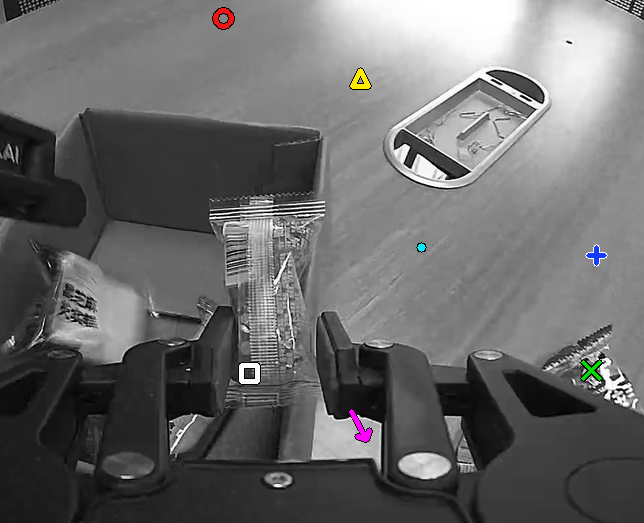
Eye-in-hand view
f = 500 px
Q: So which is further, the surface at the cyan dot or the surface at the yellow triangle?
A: surface at the yellow triangle
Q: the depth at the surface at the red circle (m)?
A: 0.561
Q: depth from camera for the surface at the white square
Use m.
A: 0.131
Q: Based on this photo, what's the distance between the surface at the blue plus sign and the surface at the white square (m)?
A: 0.336
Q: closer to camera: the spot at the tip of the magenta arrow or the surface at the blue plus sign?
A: spot at the tip of the magenta arrow
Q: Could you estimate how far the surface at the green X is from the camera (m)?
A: 0.273
